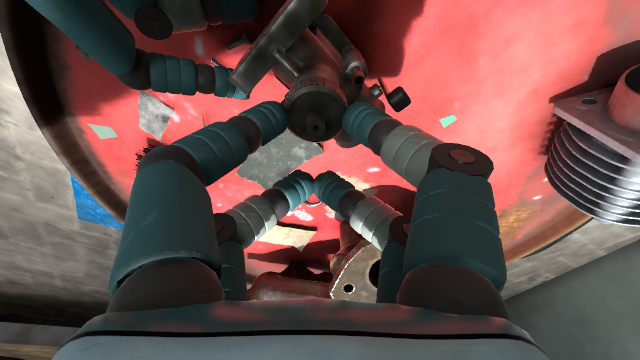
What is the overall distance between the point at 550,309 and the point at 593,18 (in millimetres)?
1388

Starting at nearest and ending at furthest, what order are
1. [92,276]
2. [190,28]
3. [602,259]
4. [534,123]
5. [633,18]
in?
[190,28] < [633,18] < [534,123] < [602,259] < [92,276]

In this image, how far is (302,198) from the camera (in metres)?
0.125

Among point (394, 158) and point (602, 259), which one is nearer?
point (394, 158)

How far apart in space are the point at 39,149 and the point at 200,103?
68.0cm

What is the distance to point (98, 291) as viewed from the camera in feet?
3.830

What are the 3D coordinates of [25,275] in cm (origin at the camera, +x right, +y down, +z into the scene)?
(-125.3, 40.6, 104.8)

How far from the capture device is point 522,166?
0.264 m

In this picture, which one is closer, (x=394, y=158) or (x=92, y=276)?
(x=394, y=158)

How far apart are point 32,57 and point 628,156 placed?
416 mm

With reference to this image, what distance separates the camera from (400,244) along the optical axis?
0.312ft

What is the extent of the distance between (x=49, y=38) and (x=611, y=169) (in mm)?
411

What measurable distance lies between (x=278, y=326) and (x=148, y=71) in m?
0.134

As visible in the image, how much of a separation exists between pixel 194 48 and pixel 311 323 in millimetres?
210

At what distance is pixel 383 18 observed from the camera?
17.0 centimetres

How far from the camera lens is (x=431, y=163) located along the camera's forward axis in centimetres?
7.6

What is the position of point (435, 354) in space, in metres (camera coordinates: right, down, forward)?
(0.015, 0.022, 0.031)

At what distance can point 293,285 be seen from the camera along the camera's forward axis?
12.96 inches

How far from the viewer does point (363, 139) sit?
10.2cm

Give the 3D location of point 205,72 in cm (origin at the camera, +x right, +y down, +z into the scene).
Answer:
(-6.1, -5.7, 13.0)

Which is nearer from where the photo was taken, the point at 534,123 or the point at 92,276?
the point at 534,123

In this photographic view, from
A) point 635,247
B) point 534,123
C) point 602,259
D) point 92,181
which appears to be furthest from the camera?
point 602,259

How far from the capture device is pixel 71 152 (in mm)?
238
